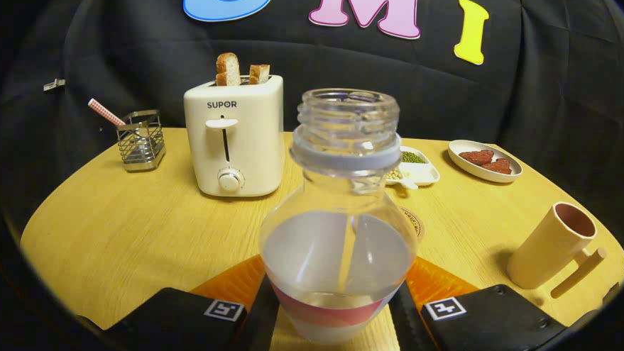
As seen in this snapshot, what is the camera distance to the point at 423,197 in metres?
0.345

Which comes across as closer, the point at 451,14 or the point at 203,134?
the point at 203,134

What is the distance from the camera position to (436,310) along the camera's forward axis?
6.6cm

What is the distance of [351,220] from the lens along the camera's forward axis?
0.256 ft

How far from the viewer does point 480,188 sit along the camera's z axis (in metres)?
0.377

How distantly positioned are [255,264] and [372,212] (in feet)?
0.263

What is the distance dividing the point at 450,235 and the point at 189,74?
0.699m

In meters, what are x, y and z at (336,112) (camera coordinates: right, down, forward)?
(0.007, -0.021, 0.064)

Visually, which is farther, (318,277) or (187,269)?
(187,269)

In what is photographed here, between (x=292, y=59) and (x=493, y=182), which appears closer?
(x=493, y=182)

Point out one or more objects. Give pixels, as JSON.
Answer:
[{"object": "wooden table", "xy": [119, 237]}]

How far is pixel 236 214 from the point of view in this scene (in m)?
0.276

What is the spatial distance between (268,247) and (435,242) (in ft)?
0.787

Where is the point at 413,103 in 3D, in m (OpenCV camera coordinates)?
(0.326, -0.266, 0.667)

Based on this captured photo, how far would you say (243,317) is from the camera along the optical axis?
0.243 feet

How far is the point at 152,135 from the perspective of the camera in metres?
0.341

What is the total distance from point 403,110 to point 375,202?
0.698 m

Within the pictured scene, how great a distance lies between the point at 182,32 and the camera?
442 millimetres
